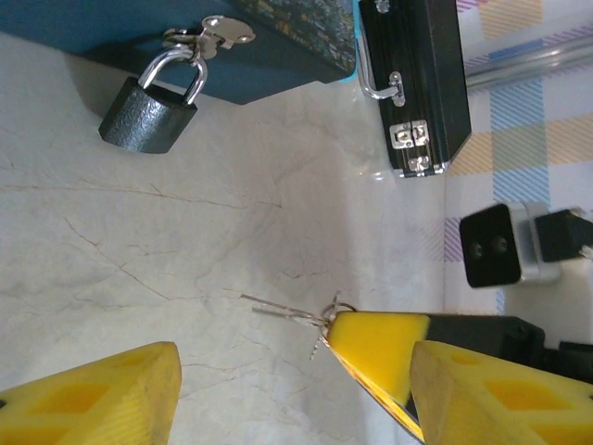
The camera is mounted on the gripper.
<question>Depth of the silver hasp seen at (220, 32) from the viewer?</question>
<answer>About 13.0 centimeters</answer>
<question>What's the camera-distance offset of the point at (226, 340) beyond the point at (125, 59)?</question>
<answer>About 5.4 centimeters</answer>
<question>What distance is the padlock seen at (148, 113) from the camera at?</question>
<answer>About 14.6 centimeters</answer>
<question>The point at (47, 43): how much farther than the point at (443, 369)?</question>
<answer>About 6.0 centimeters</answer>
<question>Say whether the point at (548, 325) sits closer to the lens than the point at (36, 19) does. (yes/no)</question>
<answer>No</answer>
